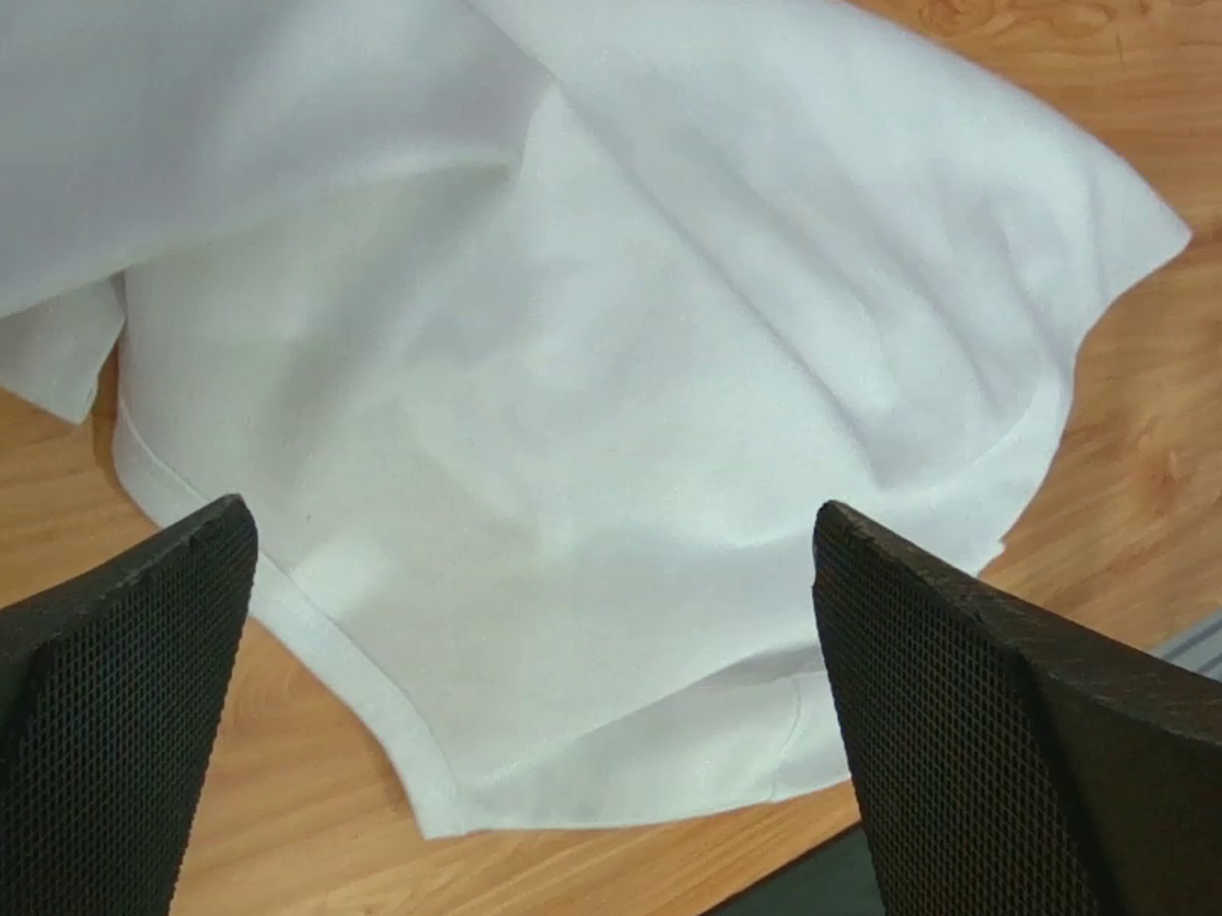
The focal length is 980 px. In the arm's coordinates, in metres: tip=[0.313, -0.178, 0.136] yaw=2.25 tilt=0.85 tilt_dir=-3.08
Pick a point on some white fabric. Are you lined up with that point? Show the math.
White fabric: pixel (606, 261)
Where the gripper would land if it went straight down: (292, 394)
Offset right in the image ≈ 0.083 m
Offset up in the image ≈ 0.029 m
Image right, in the arm's axes = (cos(yaw), sin(yaw)) = (cos(2.25), sin(2.25)) = (-0.628, 0.778)
Image up, in the arm's axes = (-sin(yaw), cos(yaw)) = (-0.778, -0.628)
Move = offset right · image right + offset up · image up = 0.083 · (-0.628, 0.778) + 0.029 · (-0.778, -0.628) = (-0.075, 0.046) m
Target = tip + move = (0.313, -0.178) + (-0.075, 0.046) = (0.238, -0.132) m
Distance to move = √((-0.075)² + 0.046²) = 0.088 m
Lined up (within 0.02 m)? 0.088 ≥ 0.02, so no
